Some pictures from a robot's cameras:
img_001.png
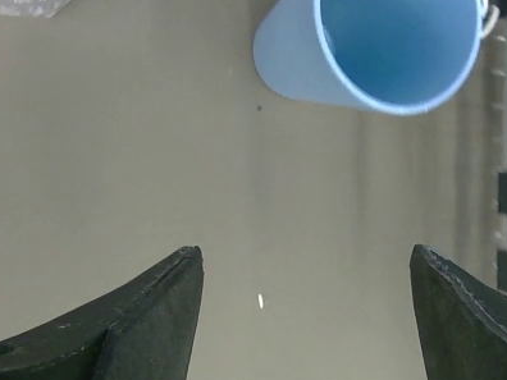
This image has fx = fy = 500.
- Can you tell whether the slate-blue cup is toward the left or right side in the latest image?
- Right.
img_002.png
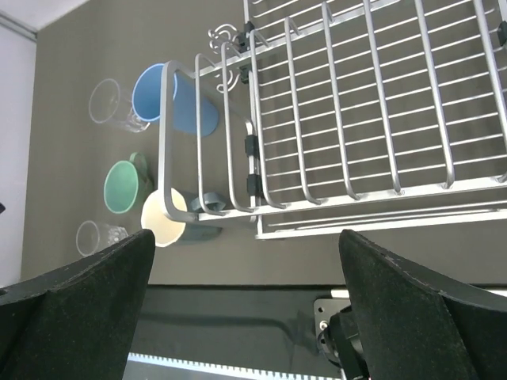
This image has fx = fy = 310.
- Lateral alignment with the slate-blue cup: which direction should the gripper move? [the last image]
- Left.
